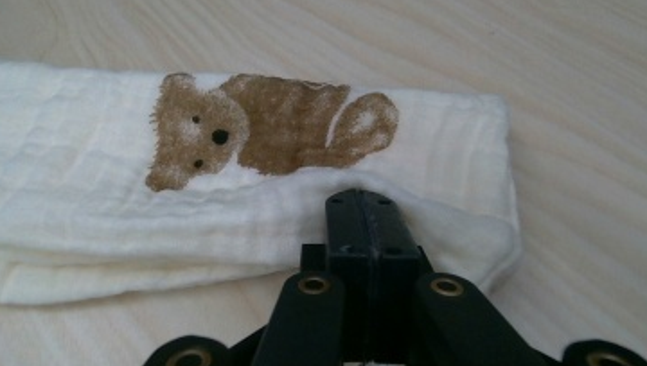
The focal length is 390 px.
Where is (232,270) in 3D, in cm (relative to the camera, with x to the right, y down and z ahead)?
(-2.2, 2.1, 9.4)

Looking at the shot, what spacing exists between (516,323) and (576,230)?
3.7 centimetres

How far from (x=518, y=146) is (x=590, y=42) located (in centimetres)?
6.4

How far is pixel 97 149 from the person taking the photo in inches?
4.09

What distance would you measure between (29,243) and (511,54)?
0.17m

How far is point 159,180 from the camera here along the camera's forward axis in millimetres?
100

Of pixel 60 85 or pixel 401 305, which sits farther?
pixel 60 85

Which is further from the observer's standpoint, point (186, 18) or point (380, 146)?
point (186, 18)

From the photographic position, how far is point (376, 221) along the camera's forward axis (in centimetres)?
8.5

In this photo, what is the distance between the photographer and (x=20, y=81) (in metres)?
0.12

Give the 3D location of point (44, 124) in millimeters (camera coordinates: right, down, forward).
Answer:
(-78, -16, 108)

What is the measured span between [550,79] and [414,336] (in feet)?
0.41

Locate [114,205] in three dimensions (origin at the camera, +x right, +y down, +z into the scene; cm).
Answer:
(-5.1, 0.5, 9.4)

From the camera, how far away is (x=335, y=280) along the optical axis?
2.77 inches

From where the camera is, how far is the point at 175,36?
16.7 centimetres

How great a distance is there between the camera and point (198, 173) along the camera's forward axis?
0.10 meters

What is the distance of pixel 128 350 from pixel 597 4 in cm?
22.0

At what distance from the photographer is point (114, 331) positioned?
10.9 centimetres

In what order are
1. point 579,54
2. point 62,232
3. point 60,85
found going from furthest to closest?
point 579,54, point 60,85, point 62,232

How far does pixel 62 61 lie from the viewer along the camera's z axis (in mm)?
162

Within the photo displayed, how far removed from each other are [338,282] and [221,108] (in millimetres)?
65

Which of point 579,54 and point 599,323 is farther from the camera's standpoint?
point 579,54

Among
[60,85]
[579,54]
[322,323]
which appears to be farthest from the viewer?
[579,54]
